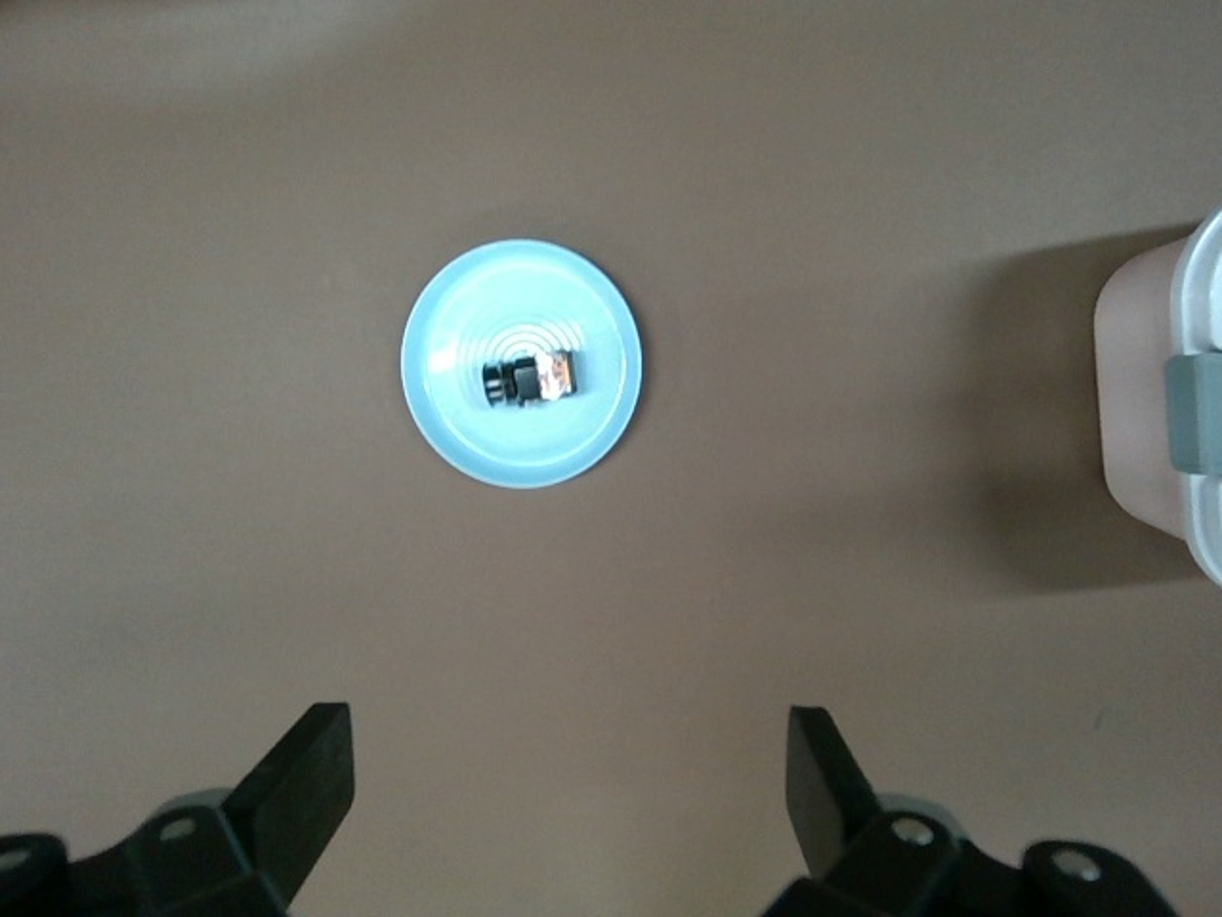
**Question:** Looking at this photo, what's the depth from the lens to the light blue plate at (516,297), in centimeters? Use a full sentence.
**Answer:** The range from the camera to the light blue plate at (516,297) is 56.3 centimeters.

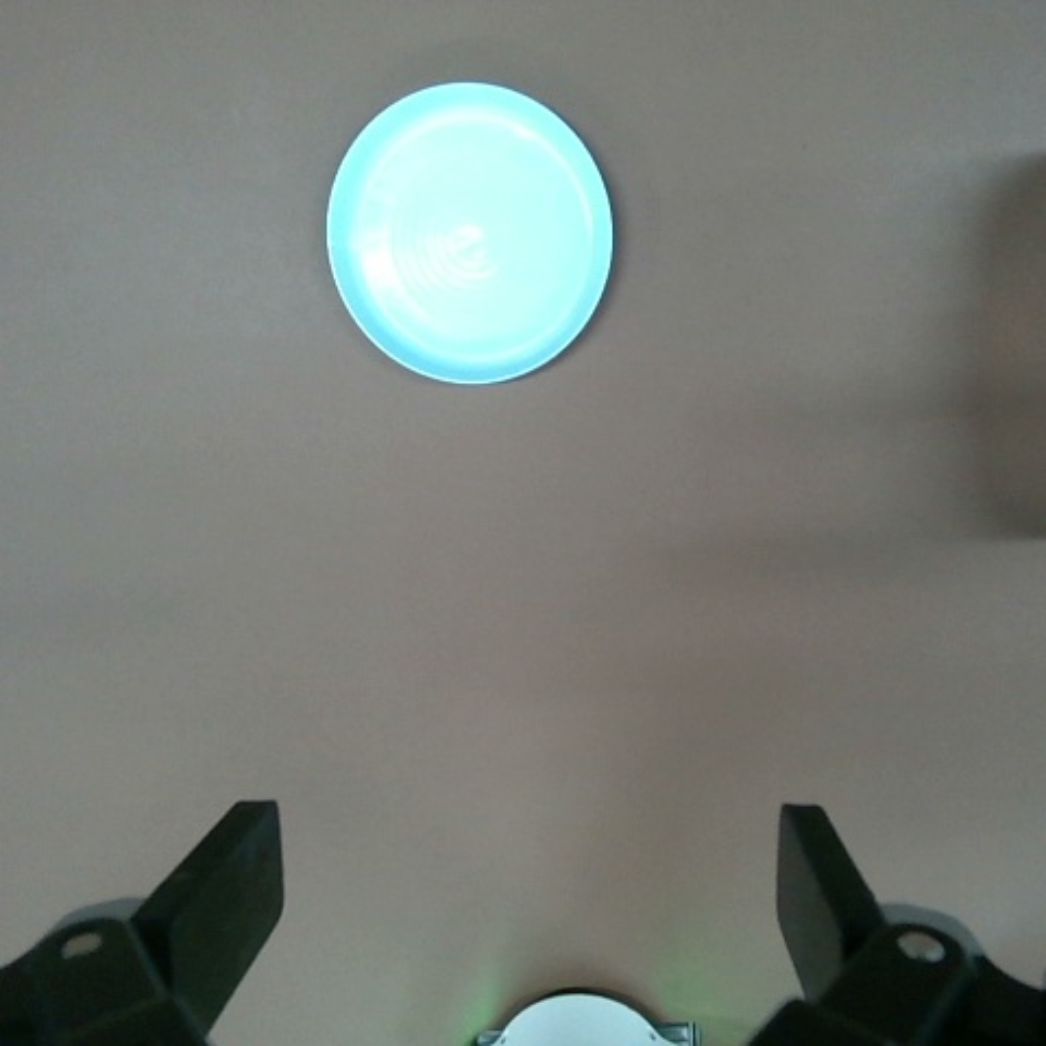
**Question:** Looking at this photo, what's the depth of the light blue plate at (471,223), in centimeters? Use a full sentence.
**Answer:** The range from the camera to the light blue plate at (471,223) is 55.0 centimeters.

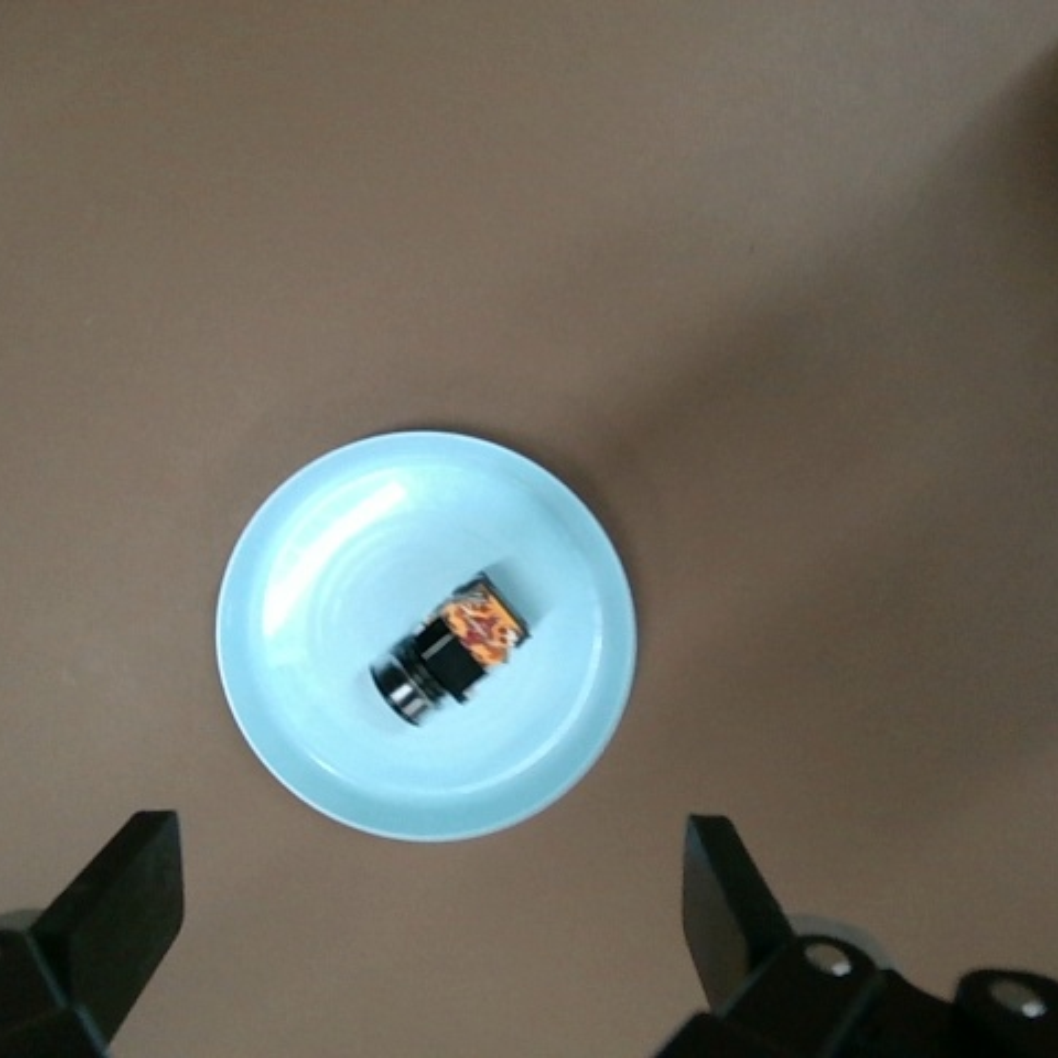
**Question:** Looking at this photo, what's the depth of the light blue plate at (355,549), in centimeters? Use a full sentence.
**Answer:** The range from the camera to the light blue plate at (355,549) is 38.4 centimeters.

